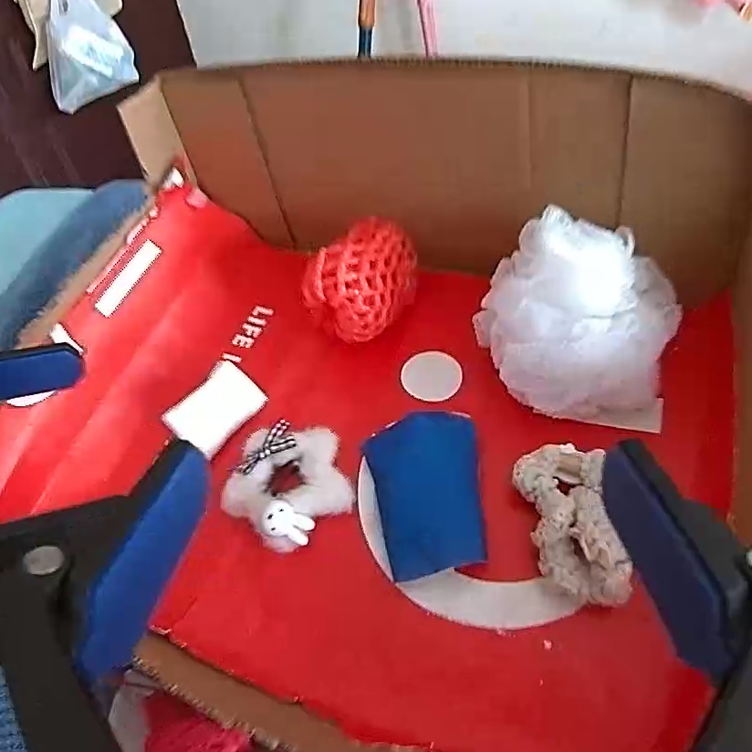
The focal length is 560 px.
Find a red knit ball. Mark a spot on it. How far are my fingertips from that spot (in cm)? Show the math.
Where the fingertips would meet: at (407, 449), depth: about 12.9 cm
Red knit ball: at (358, 285), depth: about 27.4 cm
Ahead = object depth - fingertip depth = 27.4 - 12.9 = 14.5 cm
Right of the fingertips: about -2.3 cm
Down from the fingertips: about -4.1 cm
Total distance = sqrt(ahead^2 + right^2 + down^2) = sqrt(14.5^2 + (-2.3)^2 + (-4.1)^2) = 15.2 cm
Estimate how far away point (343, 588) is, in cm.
21.5
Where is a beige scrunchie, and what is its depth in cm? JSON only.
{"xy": [581, 553], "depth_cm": 19.8}
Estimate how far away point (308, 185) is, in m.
0.337
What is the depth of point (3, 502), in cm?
23.3
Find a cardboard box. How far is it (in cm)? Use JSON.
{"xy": [454, 149], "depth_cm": 28.2}
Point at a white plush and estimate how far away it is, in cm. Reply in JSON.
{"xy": [322, 491], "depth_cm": 23.5}
